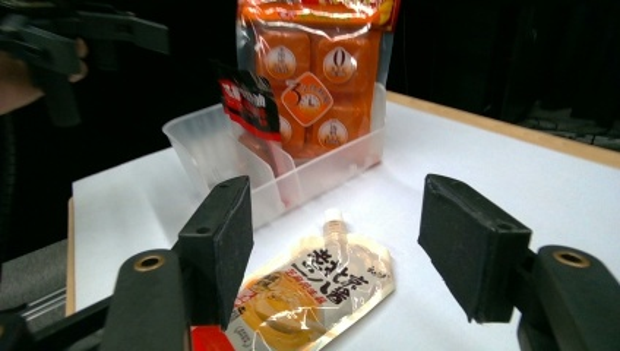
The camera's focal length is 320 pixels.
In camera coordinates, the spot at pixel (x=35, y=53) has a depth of 0.216 meters.
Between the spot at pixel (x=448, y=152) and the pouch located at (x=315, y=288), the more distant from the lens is the spot at pixel (x=448, y=152).
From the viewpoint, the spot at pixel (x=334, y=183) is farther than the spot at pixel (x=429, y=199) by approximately 0.269 meters.
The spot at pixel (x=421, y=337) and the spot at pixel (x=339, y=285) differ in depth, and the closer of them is the spot at pixel (x=421, y=337).
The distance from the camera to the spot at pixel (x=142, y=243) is 0.332 meters.
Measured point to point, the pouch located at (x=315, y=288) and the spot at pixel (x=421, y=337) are 0.081 meters apart.
